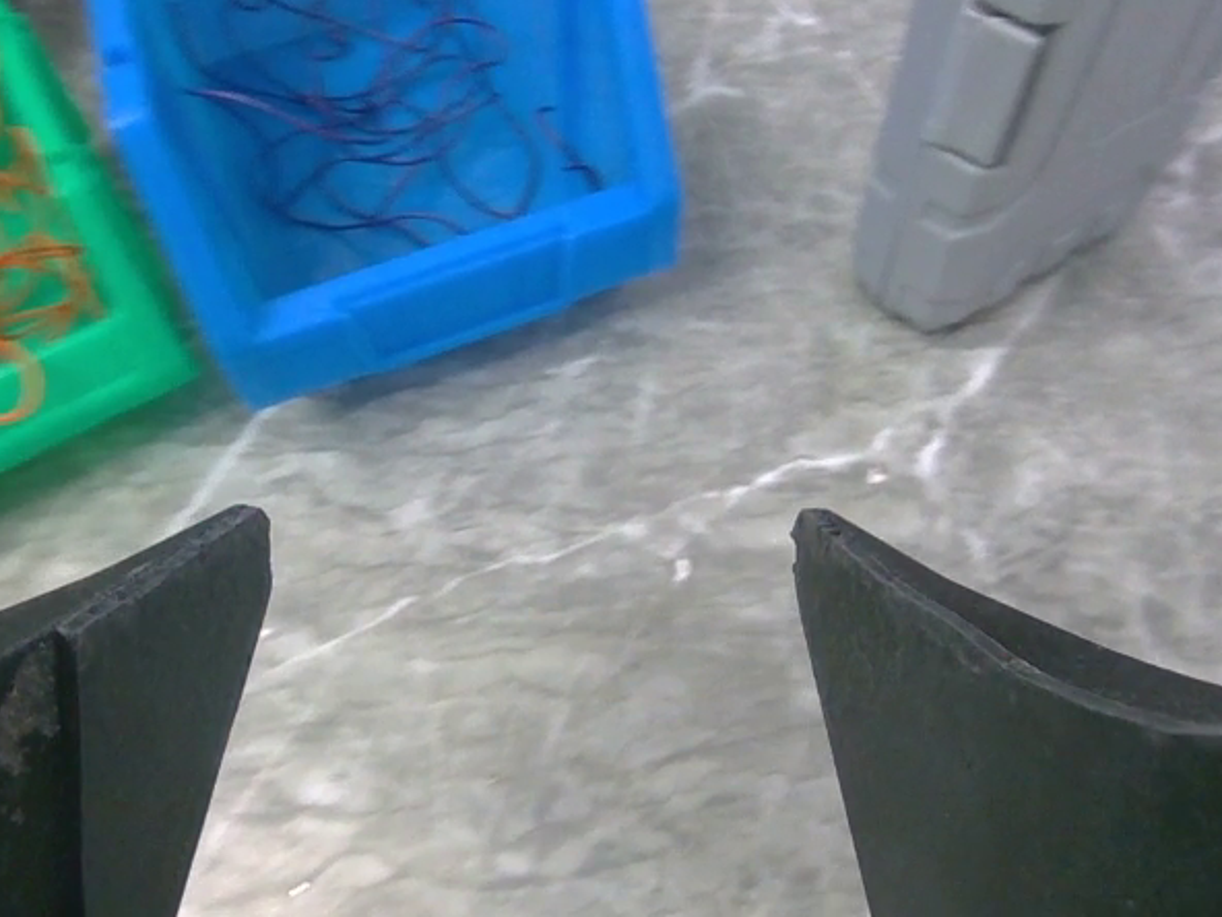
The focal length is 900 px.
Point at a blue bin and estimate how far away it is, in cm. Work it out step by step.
Location: (323, 306)
Endpoints: (131, 173), (657, 77)
Size in pixels = √((657 - 131)² + (173 - 77)²) = 535 px
Real size ≈ 15.1 cm
Distance from the camera = focal length · real size / size in pixels = 900 · 15.1 / 535 = 25.4 cm
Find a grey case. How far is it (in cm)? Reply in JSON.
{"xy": [1076, 19], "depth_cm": 21.3}
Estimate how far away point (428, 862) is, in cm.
23.5
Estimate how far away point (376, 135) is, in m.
0.39
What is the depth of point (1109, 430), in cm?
29.4
